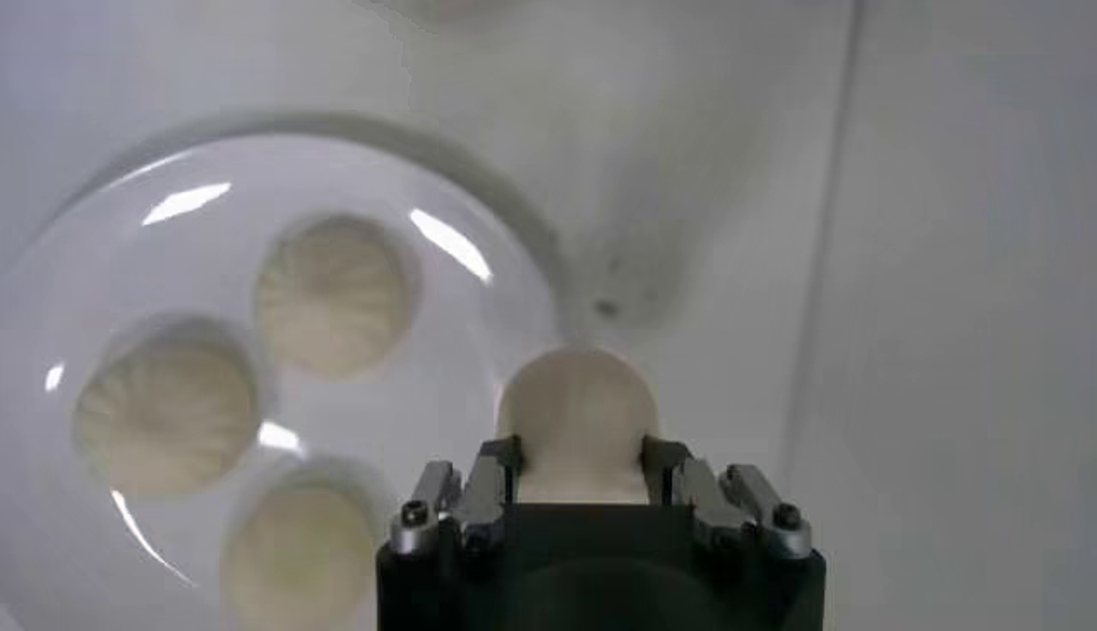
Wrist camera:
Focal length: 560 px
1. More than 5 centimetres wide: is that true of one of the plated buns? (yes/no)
Yes.
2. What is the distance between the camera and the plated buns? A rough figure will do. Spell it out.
Thirty-three centimetres.
